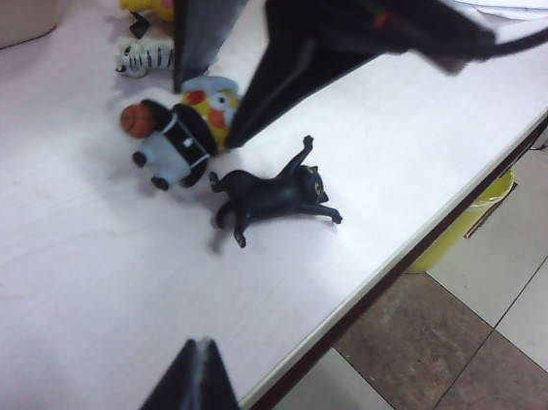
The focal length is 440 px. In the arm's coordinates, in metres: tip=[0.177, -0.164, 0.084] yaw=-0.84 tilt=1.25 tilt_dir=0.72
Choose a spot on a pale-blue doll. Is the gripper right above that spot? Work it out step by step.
Pale-blue doll: pixel (181, 135)
Going straight down, the gripper lands: below the picture
Offset right in the picture ≈ -0.020 m
Offset up in the picture ≈ 0.112 m
Picture right, in the arm's axes = (cos(yaw), sin(yaw)) = (cos(-0.84), sin(-0.84)) = (0.667, -0.745)
Picture up, in the arm's axes = (-sin(yaw), cos(yaw)) = (0.745, 0.667)
Move = offset right × picture right + offset up × picture up = -0.020 × (0.667, -0.745) + 0.112 × (0.745, 0.667) = (0.070, 0.090) m
Goal = tip + move = (0.177, -0.164) + (0.070, 0.090) = (0.247, -0.074) m
Length of the move = √(0.070² + 0.090²) = 0.114 m
Lined up (within 0.02 m)? 0.114 ≥ 0.02, so no
